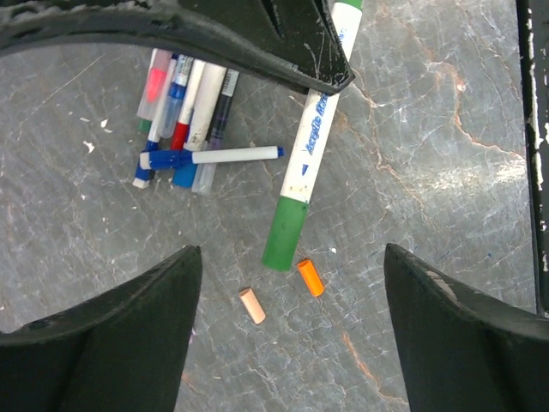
Is the spot at column 141, row 263 farther from the camera than the spot at column 456, row 102? Write 1 for yes and 0 for no.
1

What distance is the spot at column 244, row 163 from the camera at in millimetres?
309 millimetres

depth of the spot at column 541, row 27
(in millimetres)
251 millimetres

Depth to the spot at column 403, row 238, please. (in millimetres)
302 millimetres

Compute the depth of the spot at column 186, row 329 in camera coordinates. (in millimetres)
131 millimetres

I'm wondering how far the spot at column 403, row 238 is from the spot at column 244, row 163. (in millimetres)
145 millimetres

